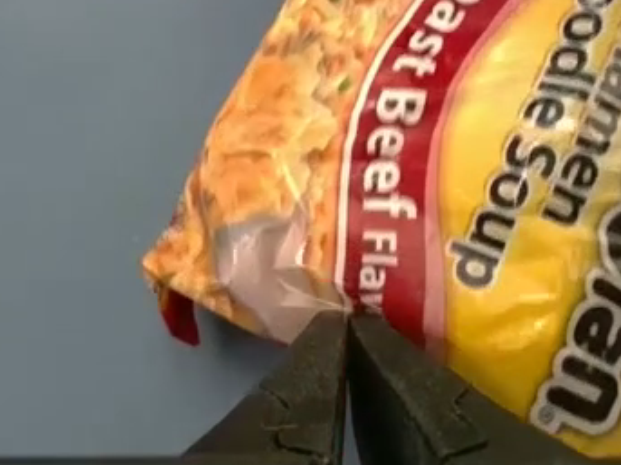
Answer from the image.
1. Okay, the point at [348, 40] versus the point at [53, 308]: which one's closer to the camera? Use a full sentence.
In the depth comparison of the point at [348, 40] and the point at [53, 308], the closer one is the point at [348, 40].
2. In the actual world, the point at [348, 40] is how far from the point at [478, 93]? Use a full sentence.
The 3D distance between the point at [348, 40] and the point at [478, 93] comes to 28 millimeters.
3. need distance the point at [53, 308] to the point at [55, 408]
Use a full sentence.
The actual distance between the point at [53, 308] and the point at [55, 408] is close to 25 millimeters.
4. What is the Euclidean distance between the point at [455, 181] and the point at [536, 321]? Use a full sentence.
The Euclidean distance from the point at [455, 181] to the point at [536, 321] measures 26 millimeters.
